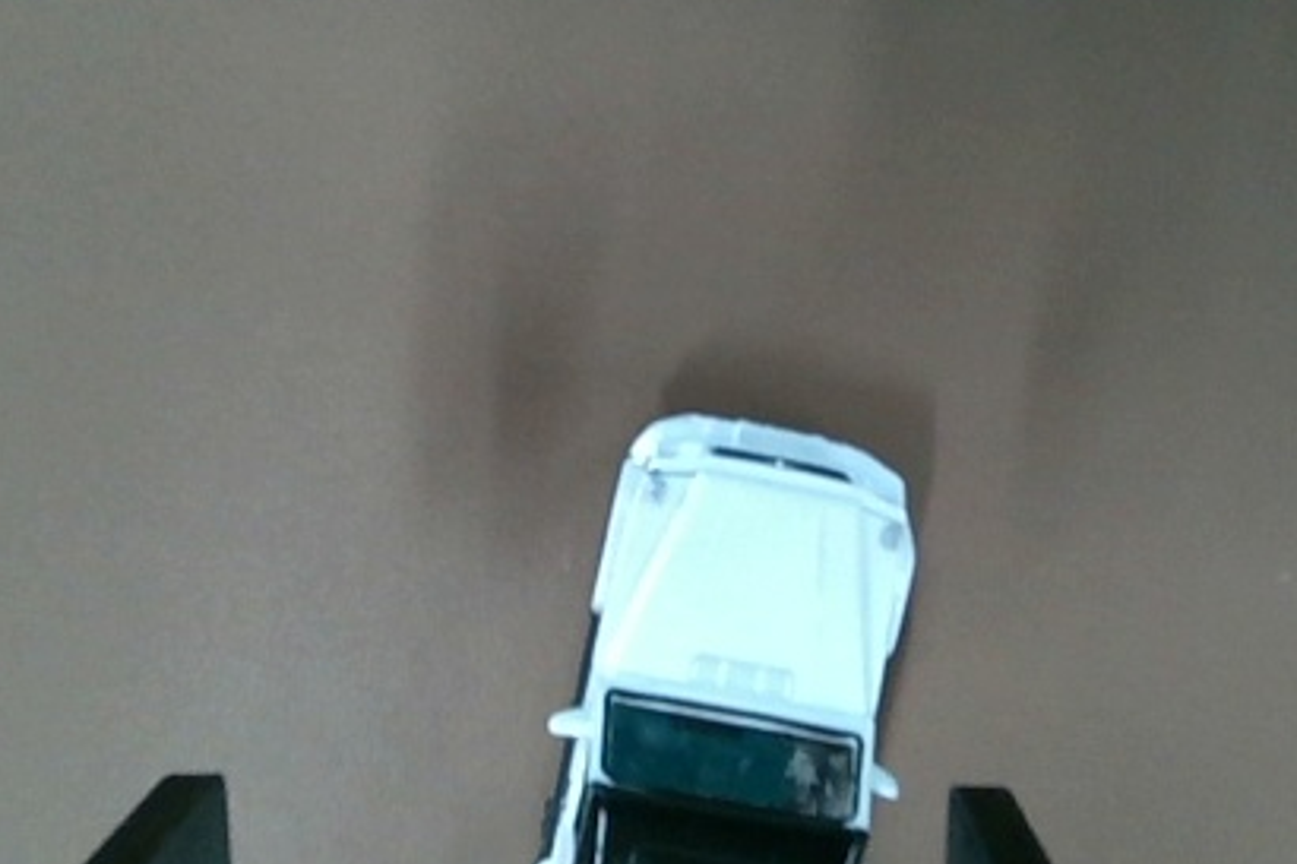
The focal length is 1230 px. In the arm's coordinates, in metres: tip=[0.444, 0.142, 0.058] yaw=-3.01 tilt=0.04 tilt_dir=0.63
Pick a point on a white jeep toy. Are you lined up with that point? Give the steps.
White jeep toy: at (722, 783)
Spot straight below the gripper: (612, 728)
Gap right in the image ≈ 0.017 m
Gap up in the image ≈ -0.007 m
Image right, in the arm's axes = (cos(yaw), sin(yaw)) = (cos(-3.01), sin(-3.01)) = (-0.991, -0.131)
Image up, in the arm's axes = (-sin(yaw), cos(yaw)) = (0.131, -0.991)
Move = gap right × image right + gap up × image up = 0.017 × (-0.991, -0.131) + (-0.007) × (0.131, -0.991) = (-0.018, 0.005) m
Goal = tip + move = (0.444, 0.142) + (-0.018, 0.005) = (0.426, 0.147) m
Distance to move = √((-0.018)² + 0.005²) = 0.019 m
Lined up (within 0.02 m)? 0.019 < 0.02, so yes
